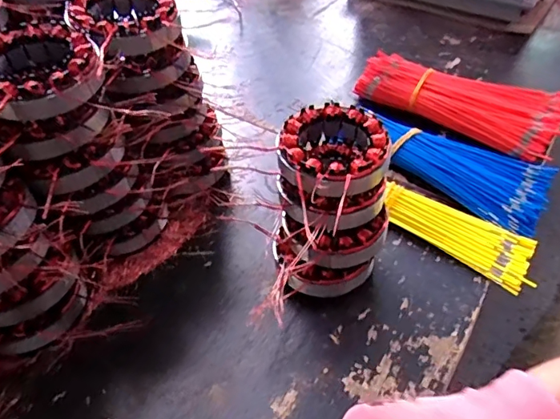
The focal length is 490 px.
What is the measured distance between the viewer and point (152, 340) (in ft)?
1.32

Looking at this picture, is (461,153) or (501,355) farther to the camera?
(501,355)

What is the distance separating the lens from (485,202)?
47.3 cm

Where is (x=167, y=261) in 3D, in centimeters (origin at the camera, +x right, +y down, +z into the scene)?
(-10.5, 4.8, 46.2)

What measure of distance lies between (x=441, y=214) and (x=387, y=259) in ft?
0.24

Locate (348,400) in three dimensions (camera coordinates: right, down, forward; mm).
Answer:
(51, 140, 355)

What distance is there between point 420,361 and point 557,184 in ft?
3.49

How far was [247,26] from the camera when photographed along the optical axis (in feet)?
2.62

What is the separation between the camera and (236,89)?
2.197 ft

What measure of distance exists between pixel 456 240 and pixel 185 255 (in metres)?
0.25

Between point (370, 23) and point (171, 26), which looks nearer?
point (171, 26)

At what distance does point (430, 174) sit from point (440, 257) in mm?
101

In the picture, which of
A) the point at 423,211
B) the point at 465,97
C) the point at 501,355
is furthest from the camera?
the point at 501,355

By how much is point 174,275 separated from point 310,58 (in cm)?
41.7

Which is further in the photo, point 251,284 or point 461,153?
point 461,153

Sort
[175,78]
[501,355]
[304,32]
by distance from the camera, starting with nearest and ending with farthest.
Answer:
[175,78], [304,32], [501,355]

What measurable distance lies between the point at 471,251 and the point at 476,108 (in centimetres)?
20.0

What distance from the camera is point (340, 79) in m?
0.68

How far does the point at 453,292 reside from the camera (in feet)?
1.37

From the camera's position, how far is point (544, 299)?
3.407ft

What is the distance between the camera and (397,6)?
84.5 centimetres

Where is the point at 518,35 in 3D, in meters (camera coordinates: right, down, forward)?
(0.378, -0.275, 0.749)

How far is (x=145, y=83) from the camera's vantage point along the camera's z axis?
0.41m
